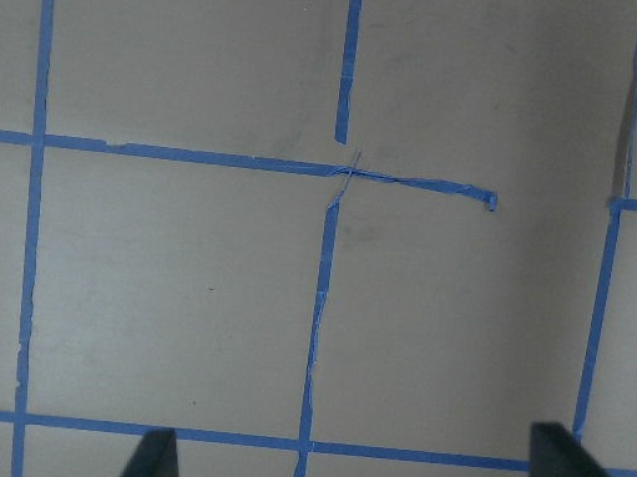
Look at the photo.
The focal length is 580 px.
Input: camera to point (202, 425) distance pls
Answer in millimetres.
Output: 499 mm
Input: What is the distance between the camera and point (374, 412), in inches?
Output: 19.8 in
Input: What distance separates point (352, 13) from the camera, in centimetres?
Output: 46.1 cm
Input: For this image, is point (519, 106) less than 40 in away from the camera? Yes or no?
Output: Yes
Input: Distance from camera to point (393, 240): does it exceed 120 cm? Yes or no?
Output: No
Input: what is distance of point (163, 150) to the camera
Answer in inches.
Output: 18.4 in
